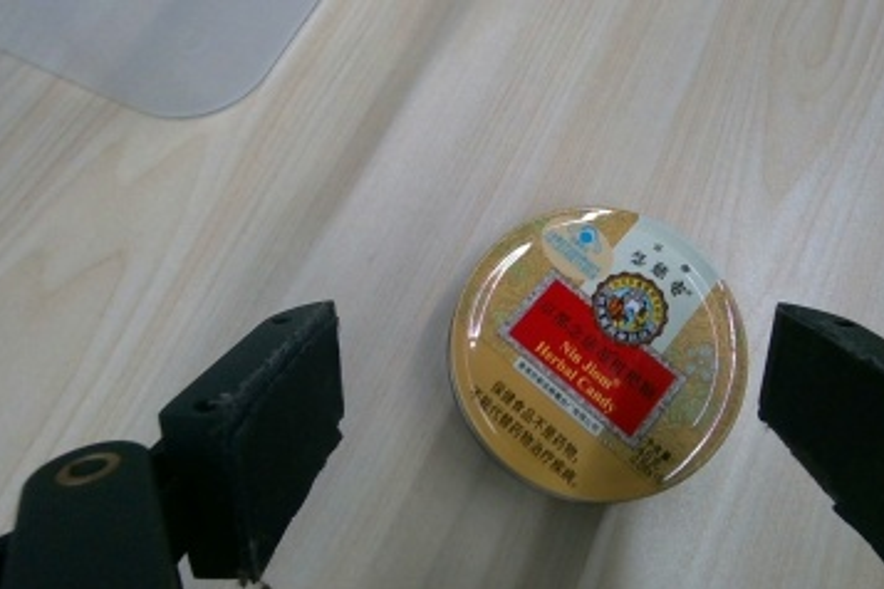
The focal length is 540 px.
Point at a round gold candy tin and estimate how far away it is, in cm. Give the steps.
Position in the image: (598, 340)
Opposite edges: (490, 249), (702, 461)
Size in the image = sqrt((702 - 490)^2 + (461 - 249)^2) = 300 px
Real size ≈ 6.9 cm
Distance from the camera = focal length * real size / size in the image = 540 * 6.9 / 300 = 12.4 cm
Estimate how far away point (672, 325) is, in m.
0.128
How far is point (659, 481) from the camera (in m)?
0.118
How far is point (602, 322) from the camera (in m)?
0.128
